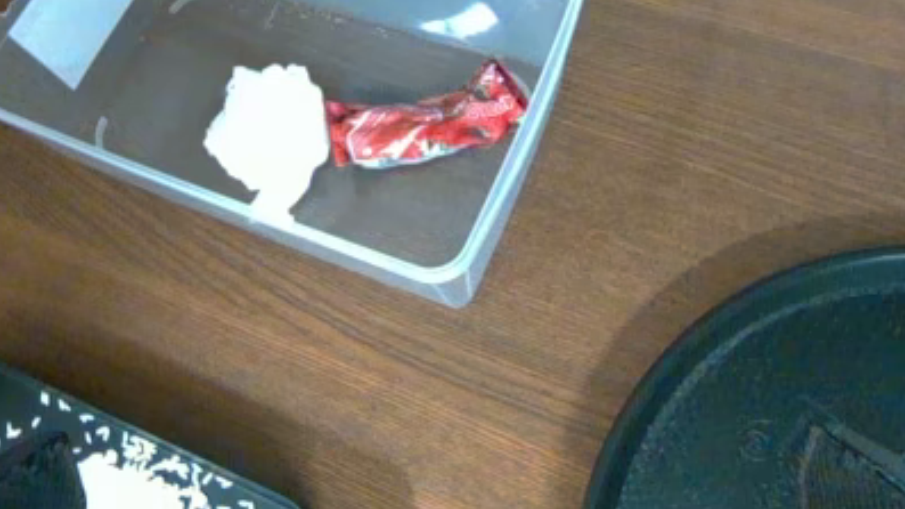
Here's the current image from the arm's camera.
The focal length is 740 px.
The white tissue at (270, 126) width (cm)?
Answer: I'd say 7.2 centimeters.
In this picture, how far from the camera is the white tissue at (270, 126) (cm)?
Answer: About 44.4 centimeters.
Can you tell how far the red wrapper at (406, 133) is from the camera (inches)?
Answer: Close to 17.0 inches.
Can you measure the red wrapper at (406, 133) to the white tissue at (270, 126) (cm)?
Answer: Estimated: 8.4 centimeters.
